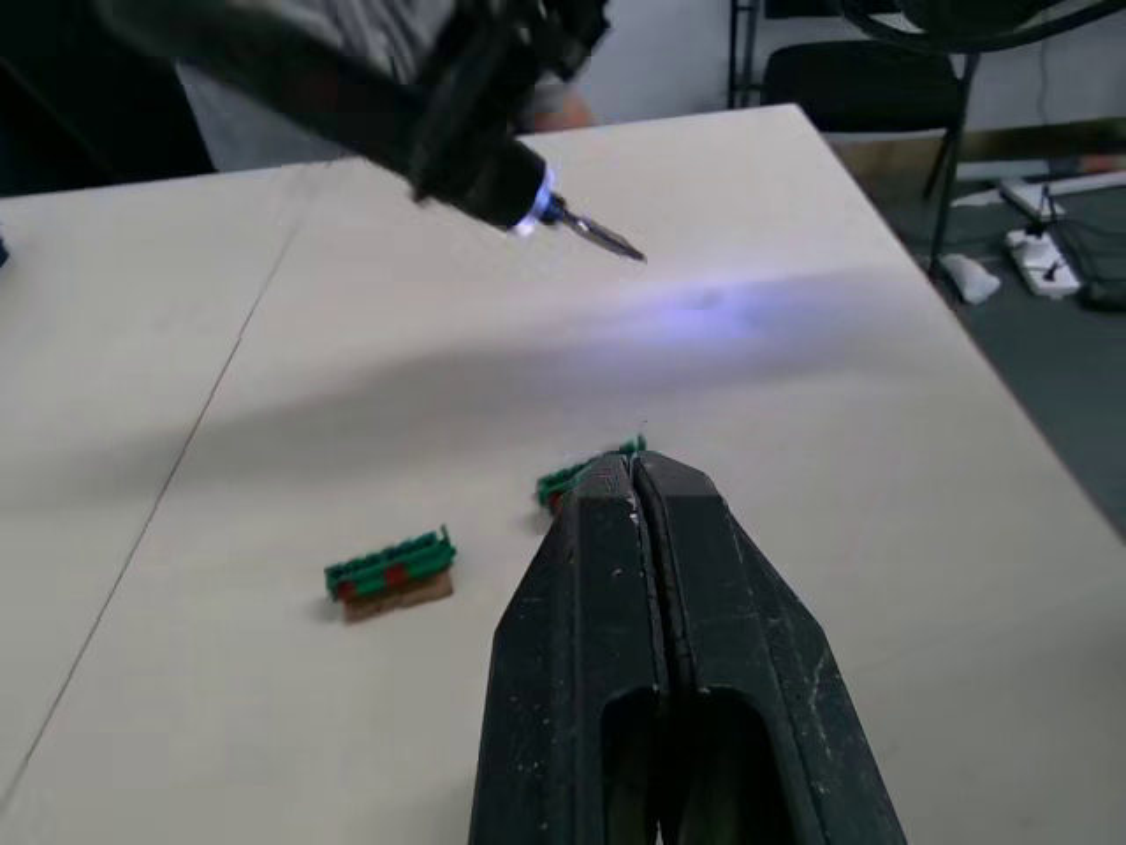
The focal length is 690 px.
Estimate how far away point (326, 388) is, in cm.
35.3
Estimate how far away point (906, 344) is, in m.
0.326
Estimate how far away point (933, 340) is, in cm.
32.6
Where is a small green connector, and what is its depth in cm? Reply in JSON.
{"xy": [409, 562], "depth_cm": 25.1}
